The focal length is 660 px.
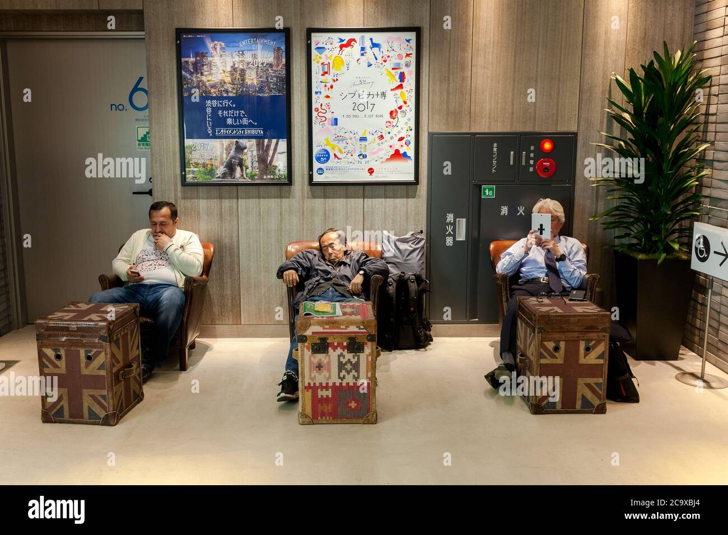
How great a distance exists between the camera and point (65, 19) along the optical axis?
206 inches

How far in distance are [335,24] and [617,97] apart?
226 cm

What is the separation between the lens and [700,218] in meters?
5.00

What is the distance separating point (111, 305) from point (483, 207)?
287 cm

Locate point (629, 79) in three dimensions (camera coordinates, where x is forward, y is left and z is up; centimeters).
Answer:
(506, -203, 144)

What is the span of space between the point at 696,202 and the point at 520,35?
1811 millimetres

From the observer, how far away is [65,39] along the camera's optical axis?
17.4ft

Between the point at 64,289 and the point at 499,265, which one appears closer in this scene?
the point at 499,265

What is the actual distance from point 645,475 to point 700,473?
0.91 feet

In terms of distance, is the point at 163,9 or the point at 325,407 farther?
the point at 163,9

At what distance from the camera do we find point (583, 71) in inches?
202

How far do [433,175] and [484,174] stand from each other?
0.40 metres

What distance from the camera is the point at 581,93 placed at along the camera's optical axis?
516cm

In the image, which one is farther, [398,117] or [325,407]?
[398,117]

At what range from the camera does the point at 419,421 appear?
3.81 meters

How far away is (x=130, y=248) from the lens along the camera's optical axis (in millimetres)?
4781

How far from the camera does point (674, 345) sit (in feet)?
16.0

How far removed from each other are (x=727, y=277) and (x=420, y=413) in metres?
2.12

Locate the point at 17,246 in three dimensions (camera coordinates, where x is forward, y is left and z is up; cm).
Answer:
(557, 292, 18)
